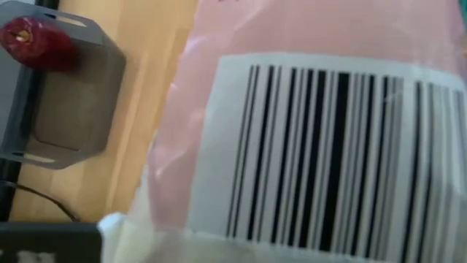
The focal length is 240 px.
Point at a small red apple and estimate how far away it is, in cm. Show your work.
Pixel: (36, 42)
Edge pixels: (34, 68), (44, 19)
Apparent size = sqrt((44 - 34)^2 + (68 - 19)^2) = 50 px
Physical size: about 6.6 cm
Depth = focal length * physical size / apparent size = 240 * 6.6 / 50 = 31.7 cm
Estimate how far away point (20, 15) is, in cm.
30.5
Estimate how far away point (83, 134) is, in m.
0.38
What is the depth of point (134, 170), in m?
0.38
